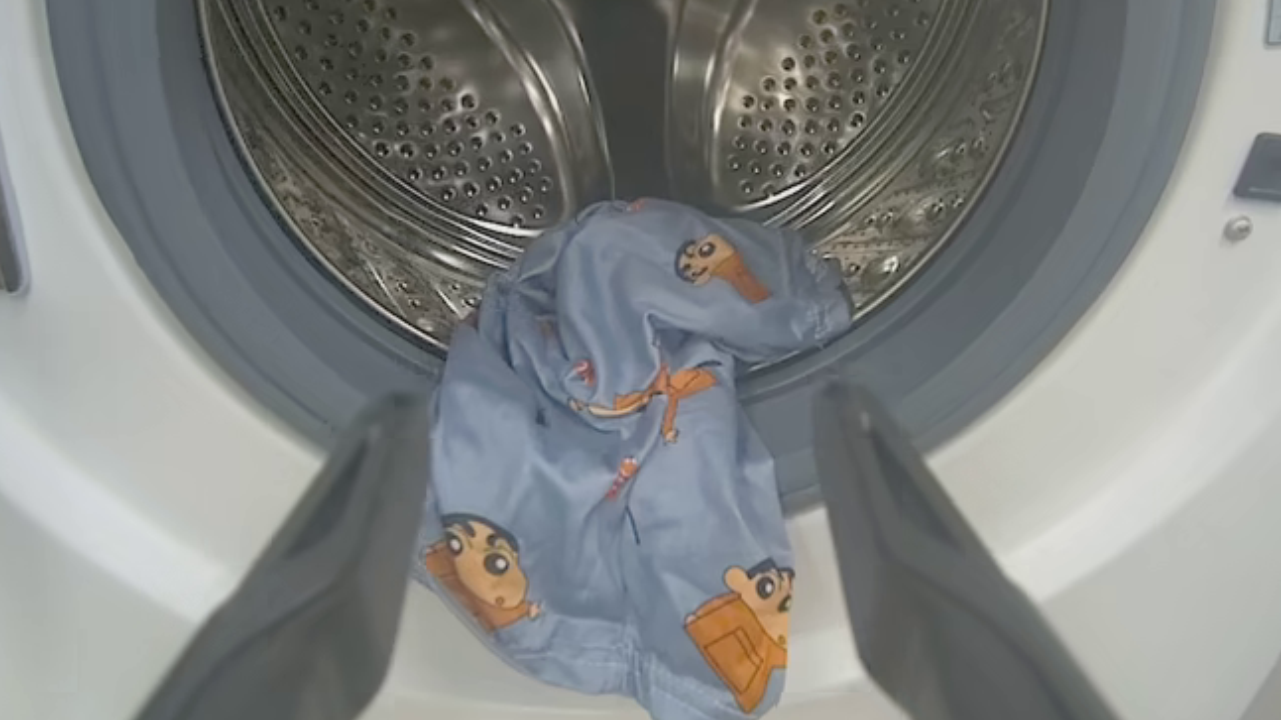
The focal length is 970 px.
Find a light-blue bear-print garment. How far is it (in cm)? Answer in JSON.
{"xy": [609, 564], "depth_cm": 32.7}
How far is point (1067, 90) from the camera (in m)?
0.304
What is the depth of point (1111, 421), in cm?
34.5
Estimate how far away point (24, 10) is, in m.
0.249
